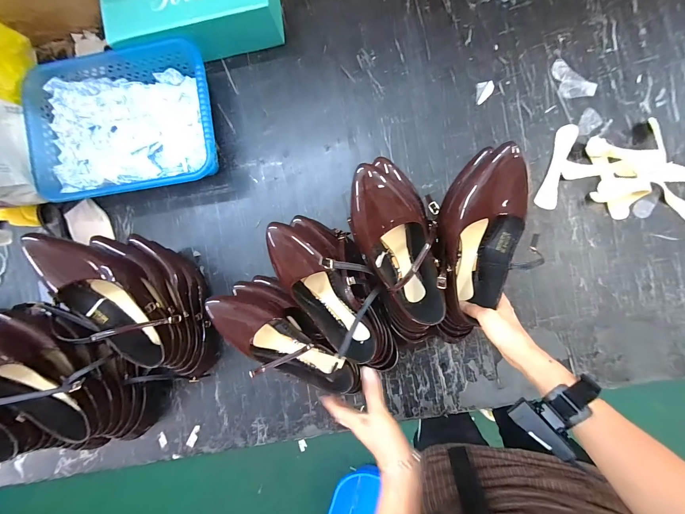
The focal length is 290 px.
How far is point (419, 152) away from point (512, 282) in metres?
0.29

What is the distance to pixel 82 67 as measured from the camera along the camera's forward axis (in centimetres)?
51.6

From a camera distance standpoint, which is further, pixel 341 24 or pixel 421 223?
pixel 341 24

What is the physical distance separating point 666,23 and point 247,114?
759 mm

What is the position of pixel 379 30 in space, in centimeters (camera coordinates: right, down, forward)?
(6.8, -42.1, 54.0)

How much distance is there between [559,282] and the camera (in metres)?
0.52

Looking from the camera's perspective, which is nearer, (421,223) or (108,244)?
(421,223)

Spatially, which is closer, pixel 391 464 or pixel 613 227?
pixel 391 464

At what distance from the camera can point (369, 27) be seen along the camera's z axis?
54.1 centimetres

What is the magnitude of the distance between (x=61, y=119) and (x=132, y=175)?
0.627 ft

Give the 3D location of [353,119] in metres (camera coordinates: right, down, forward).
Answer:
(0.021, -0.258, 0.546)

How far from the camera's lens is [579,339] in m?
0.52

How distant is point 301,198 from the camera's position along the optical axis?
1.829ft

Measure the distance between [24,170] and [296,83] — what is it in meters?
0.50

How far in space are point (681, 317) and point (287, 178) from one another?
2.443 feet

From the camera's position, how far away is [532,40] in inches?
20.42

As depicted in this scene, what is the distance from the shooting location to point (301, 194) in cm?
55.7

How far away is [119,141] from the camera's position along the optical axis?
53.9 centimetres

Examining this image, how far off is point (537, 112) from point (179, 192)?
689 mm

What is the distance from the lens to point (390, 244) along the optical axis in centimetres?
37.7

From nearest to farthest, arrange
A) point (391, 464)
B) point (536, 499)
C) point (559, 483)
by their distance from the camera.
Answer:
point (391, 464) → point (536, 499) → point (559, 483)

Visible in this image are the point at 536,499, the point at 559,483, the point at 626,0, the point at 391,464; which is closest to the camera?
the point at 391,464

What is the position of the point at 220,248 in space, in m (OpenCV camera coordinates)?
(-0.240, -0.016, 0.574)
